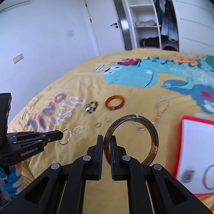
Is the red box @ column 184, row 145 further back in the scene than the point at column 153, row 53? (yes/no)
No.
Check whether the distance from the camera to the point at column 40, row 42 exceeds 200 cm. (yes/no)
No.
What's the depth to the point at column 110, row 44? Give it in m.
1.798 m.
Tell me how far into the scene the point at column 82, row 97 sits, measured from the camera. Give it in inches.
18.7 in.
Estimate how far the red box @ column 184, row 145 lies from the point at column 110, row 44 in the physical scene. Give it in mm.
2116 mm.
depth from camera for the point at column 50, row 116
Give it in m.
0.413 m.
